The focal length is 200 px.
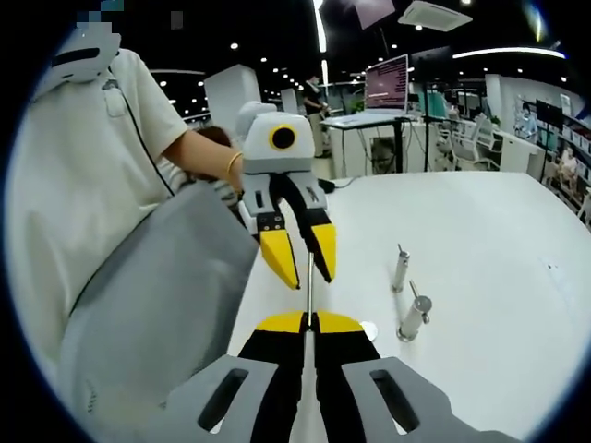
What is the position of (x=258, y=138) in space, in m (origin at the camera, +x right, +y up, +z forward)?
(-0.045, 0.084, 0.172)

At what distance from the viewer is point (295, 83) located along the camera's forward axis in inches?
181.89

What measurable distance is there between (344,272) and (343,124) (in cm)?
50.1

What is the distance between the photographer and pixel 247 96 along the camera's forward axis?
338.5 cm

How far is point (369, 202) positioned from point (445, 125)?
315.5 centimetres

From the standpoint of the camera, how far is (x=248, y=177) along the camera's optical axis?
193 millimetres

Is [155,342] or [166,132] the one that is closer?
[155,342]

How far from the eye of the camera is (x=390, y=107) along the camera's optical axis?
59.0cm

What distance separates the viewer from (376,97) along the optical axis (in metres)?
0.67

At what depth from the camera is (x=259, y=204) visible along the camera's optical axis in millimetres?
174

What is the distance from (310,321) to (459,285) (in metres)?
0.24

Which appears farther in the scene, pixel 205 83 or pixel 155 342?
pixel 205 83

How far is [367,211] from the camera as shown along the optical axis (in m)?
0.41

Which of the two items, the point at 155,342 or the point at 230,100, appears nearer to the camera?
the point at 155,342

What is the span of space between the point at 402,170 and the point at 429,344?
0.85 metres

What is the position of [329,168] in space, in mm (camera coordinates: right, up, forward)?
(397, 934, 3078)

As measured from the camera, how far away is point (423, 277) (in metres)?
0.24
